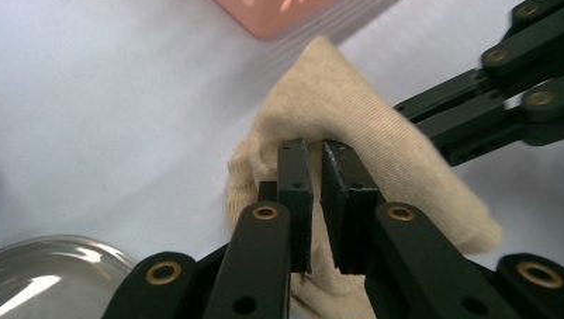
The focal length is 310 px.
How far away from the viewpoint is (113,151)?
0.406ft

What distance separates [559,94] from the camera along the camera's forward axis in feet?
0.290

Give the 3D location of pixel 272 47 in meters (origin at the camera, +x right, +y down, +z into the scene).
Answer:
(-0.006, -0.064, 0.172)

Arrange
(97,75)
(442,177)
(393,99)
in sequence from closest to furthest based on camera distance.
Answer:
(442,177) < (97,75) < (393,99)

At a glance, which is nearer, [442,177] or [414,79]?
[442,177]

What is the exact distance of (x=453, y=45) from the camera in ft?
0.743

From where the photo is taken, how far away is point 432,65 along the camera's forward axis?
209 millimetres

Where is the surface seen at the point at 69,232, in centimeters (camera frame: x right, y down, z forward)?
(-7.6, 2.6, 10.7)

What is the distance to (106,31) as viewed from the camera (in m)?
0.146

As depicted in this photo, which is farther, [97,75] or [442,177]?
[97,75]

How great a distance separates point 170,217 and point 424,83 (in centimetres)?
17.3

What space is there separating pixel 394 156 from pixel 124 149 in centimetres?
10.5

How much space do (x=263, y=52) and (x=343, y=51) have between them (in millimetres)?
53

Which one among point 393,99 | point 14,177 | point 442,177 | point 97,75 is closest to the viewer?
point 442,177

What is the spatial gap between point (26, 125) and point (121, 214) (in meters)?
0.052

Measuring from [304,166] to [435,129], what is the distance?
0.176 feet

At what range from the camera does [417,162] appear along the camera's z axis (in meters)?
0.084

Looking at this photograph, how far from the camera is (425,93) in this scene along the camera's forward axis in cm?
11.4

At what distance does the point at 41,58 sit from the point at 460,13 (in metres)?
0.287

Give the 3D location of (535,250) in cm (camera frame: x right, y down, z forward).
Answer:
(14.0, 5.1, 16.7)

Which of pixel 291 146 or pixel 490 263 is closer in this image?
pixel 291 146

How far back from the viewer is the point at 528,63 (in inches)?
4.07

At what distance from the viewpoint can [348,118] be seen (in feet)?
0.280
